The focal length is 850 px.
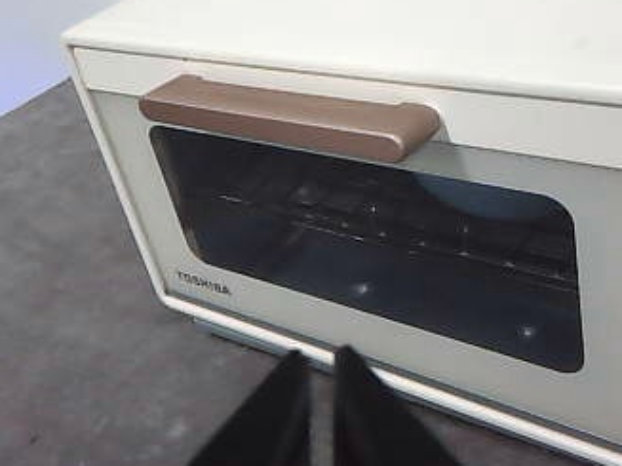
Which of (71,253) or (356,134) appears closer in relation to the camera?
(356,134)

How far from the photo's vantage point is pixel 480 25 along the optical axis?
0.322 metres

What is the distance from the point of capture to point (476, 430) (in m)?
0.428

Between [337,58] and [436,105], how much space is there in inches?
1.80

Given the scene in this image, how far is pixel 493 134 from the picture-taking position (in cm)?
29.7

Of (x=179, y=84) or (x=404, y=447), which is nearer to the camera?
(x=404, y=447)

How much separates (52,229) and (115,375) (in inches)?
7.96

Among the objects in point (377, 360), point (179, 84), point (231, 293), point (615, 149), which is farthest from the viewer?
point (231, 293)

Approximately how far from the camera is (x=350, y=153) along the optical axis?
305 mm

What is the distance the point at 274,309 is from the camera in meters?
0.463

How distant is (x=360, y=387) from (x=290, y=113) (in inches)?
8.95

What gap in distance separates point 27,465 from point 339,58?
0.290 m

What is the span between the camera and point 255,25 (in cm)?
37.6

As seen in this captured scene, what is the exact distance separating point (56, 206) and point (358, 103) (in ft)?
1.465

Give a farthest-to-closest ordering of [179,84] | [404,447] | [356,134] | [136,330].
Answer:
[136,330] → [179,84] → [356,134] → [404,447]

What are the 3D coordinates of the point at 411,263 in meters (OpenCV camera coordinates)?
(0.044, 0.013, 0.373)

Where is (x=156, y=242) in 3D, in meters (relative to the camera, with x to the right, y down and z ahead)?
(-0.088, 0.005, 0.494)

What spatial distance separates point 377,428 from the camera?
9.7cm

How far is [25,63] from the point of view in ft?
3.196

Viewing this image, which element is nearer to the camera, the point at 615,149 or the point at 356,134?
the point at 615,149

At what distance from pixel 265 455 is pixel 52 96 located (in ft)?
2.944

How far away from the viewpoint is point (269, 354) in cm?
50.3

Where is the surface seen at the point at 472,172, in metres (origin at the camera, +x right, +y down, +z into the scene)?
(0.060, -0.023, 0.316)
